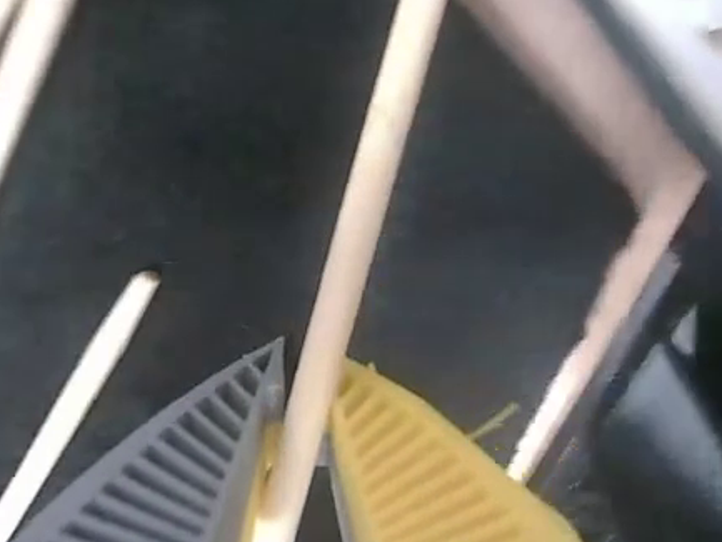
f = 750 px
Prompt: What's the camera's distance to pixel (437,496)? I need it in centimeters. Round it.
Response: 10cm

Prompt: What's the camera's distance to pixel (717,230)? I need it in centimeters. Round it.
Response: 15cm

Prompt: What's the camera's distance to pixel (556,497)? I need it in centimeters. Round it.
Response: 18cm

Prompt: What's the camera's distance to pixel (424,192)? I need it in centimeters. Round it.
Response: 15cm

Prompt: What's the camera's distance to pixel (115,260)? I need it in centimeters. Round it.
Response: 17cm

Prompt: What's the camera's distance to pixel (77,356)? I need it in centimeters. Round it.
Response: 18cm

